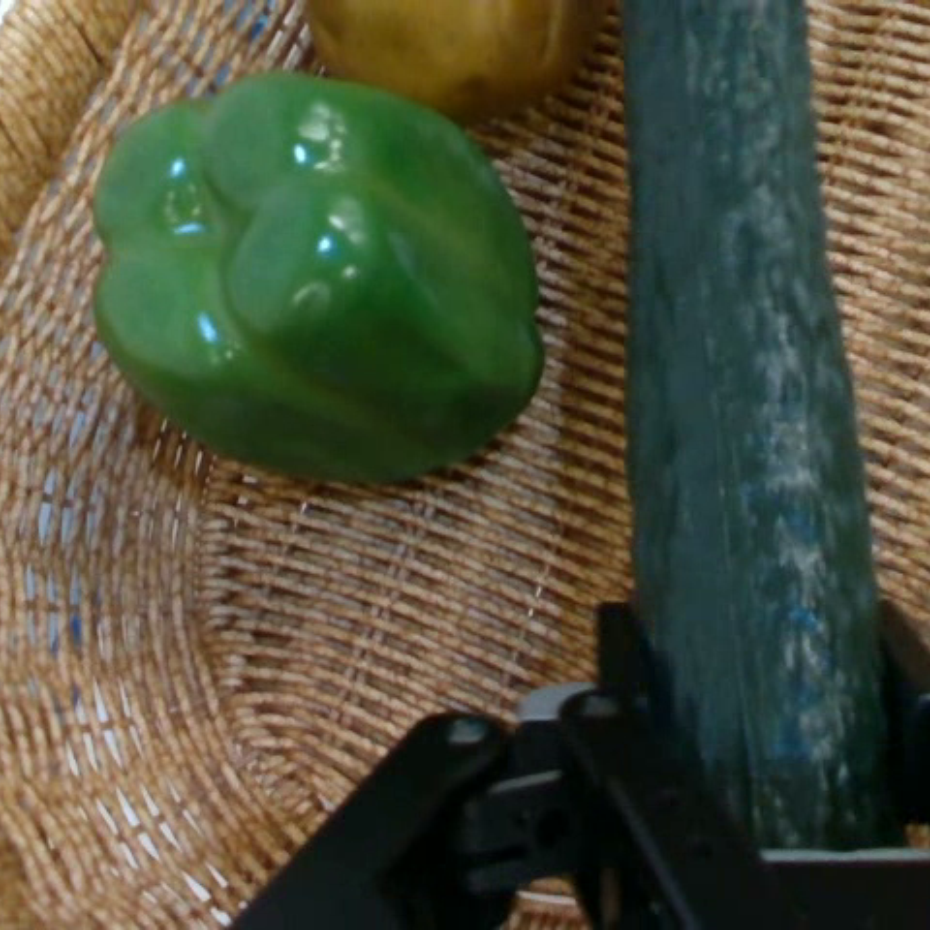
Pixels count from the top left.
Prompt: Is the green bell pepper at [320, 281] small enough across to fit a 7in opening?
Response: yes

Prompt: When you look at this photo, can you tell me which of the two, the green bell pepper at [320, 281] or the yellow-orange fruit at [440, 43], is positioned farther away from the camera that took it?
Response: Between the green bell pepper at [320, 281] and the yellow-orange fruit at [440, 43], the one lying at greater depth is the yellow-orange fruit.

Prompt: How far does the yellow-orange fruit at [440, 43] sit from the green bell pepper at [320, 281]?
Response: A straight line from the green bell pepper at [320, 281] to the yellow-orange fruit at [440, 43] would be 3.2in long.

